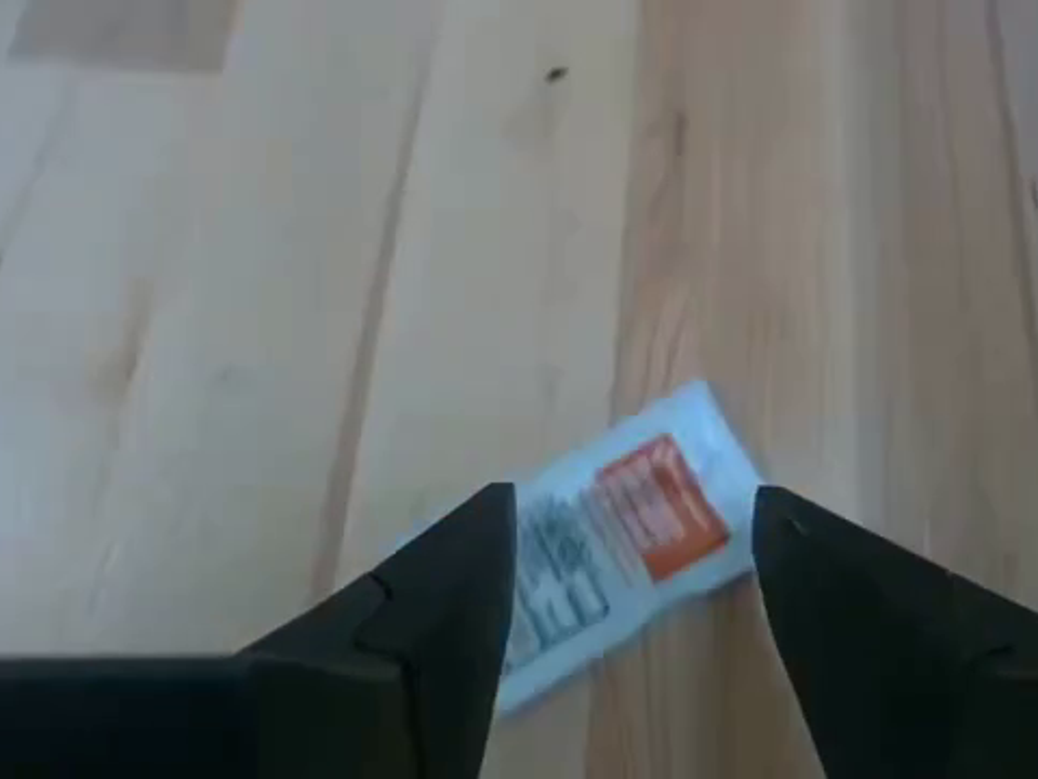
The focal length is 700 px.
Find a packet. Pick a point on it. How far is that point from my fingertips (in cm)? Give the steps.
Where the fingertips would meet: at (640, 512), depth ≈ 10.9 cm
Packet: at (634, 511), depth ≈ 11.7 cm
Ahead = object depth - fingertip depth = 11.7 - 10.9 = 0.8 cm
Right of the fingertips ≈ 0.0 cm
Down from the fingertips ≈ 0.1 cm
Straight-line distance = sqrt(ahead^2 + right^2 + down^2) = sqrt(0.8^2 + 0.0^2 + 0.1^2) = 0.8 cm
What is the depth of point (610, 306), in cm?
12.8
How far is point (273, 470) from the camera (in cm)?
12.0
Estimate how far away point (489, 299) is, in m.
0.13
